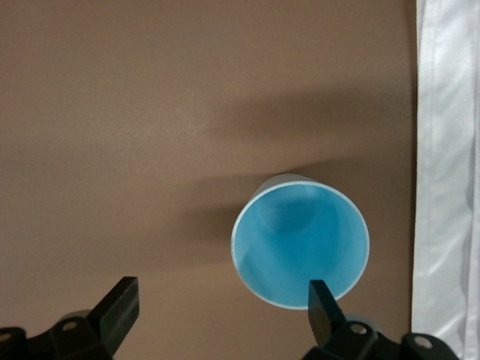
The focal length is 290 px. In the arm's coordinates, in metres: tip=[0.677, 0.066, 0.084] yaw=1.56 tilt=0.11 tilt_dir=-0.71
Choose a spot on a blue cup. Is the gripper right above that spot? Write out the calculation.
Blue cup: at (298, 232)
Spot straight below the gripper: (237, 239)
Gap right in the picture ≈ 0.052 m
Gap up in the picture ≈ 0.007 m
Picture right, in the arm's axes = (cos(yaw), sin(yaw)) = (cos(1.56), sin(1.56)) = (0.011, 1.000)
Picture up, in the arm's axes = (-sin(yaw), cos(yaw)) = (-1.000, 0.011)
Move = gap right · picture right + gap up · picture up = 0.052 · (0.011, 1.000) + 0.007 · (-1.000, 0.011) = (-0.006, 0.052) m
Target = tip + move = (0.677, 0.066) + (-0.006, 0.052) = (0.671, 0.118) m
Length of the move = √((-0.006)² + 0.052²) = 0.052 m
Lined up (within 0.02 m)? 0.052 ≥ 0.02, so no
